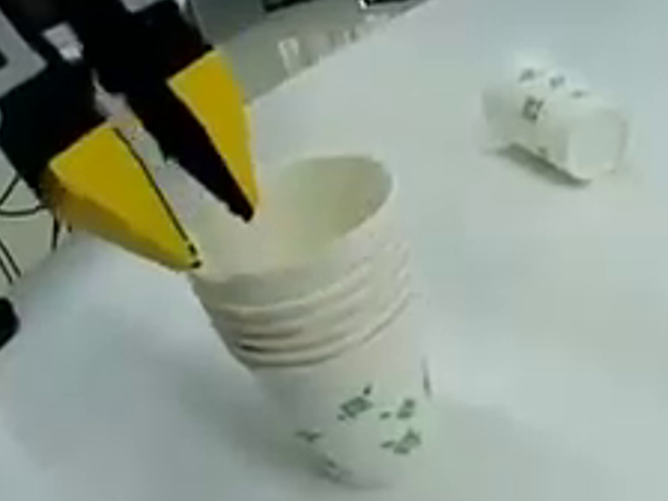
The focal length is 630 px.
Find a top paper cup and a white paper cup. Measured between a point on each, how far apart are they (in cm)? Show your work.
Top paper cup: pixel (326, 210), depth ≈ 22.4 cm
White paper cup: pixel (359, 410), depth ≈ 21.4 cm
Difference across the image ≈ 7.2 cm
Depth difference = 22.4 - 21.4 = 1.0 cm
Straight-line distance = √(difference across the image² + depth difference²) = √(7.2² + 1.0²) = 7.3 cm
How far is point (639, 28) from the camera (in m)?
0.60
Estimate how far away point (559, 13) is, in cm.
69.3
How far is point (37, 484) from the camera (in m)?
0.30
